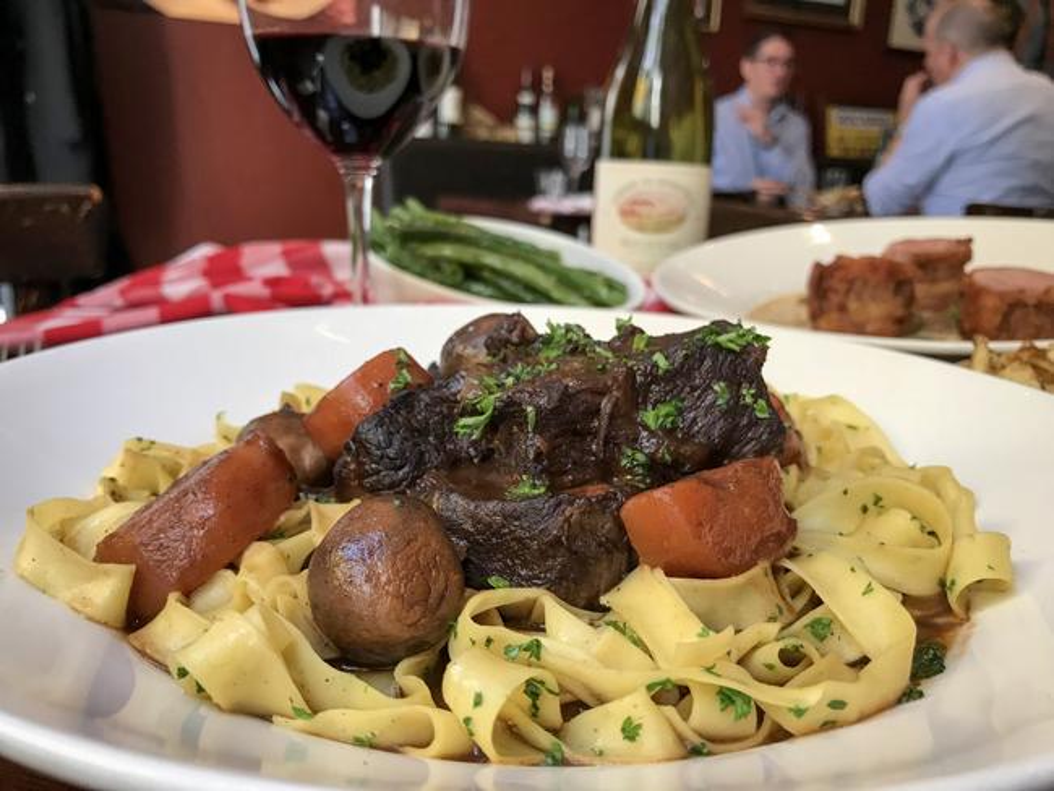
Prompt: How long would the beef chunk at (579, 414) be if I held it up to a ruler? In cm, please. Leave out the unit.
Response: 10.2

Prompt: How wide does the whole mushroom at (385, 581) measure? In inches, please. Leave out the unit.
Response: 1.3

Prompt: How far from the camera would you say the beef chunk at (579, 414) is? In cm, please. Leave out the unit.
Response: 36.3

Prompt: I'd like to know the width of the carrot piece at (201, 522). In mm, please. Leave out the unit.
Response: 22

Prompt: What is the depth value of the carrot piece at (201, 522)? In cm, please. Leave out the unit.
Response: 35.0

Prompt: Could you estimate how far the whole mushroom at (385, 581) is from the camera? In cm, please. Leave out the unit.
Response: 31.4

